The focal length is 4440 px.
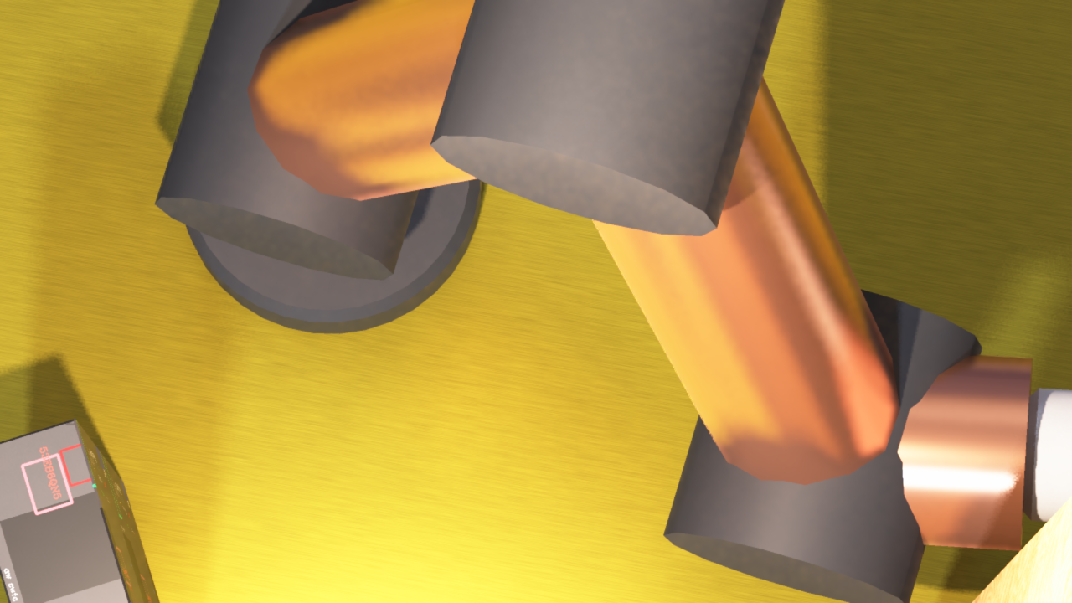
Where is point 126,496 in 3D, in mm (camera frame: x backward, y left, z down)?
(-1673, 154, 73)

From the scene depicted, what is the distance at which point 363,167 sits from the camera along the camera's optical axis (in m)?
1.46

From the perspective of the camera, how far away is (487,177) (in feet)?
4.34

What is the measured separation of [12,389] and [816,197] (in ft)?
1.34

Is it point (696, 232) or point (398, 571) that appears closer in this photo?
point (696, 232)

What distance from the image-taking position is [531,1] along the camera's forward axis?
50.09 inches

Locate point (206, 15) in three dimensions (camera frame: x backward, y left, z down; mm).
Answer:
(-1710, 127, -110)

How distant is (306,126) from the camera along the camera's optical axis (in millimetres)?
1474

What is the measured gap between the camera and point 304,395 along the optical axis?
1685mm

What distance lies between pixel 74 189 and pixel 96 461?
7.01 inches

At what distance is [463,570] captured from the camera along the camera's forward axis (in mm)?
1674

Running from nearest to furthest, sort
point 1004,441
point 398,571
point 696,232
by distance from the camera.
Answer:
1. point 696,232
2. point 1004,441
3. point 398,571

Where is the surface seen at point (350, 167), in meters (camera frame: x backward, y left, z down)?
(-1.466, 0.061, -0.044)

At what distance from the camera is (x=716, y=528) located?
1.50m

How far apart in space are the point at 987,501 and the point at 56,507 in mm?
315

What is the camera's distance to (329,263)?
5.153 feet

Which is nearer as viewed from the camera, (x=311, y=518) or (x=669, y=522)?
(x=669, y=522)

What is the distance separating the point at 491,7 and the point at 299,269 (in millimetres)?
387

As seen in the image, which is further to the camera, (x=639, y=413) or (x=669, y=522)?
(x=639, y=413)

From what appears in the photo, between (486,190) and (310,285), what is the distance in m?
0.09

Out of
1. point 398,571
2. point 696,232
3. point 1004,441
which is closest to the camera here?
point 696,232

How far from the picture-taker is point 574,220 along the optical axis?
1.70 metres

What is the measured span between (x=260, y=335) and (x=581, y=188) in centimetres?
41.2
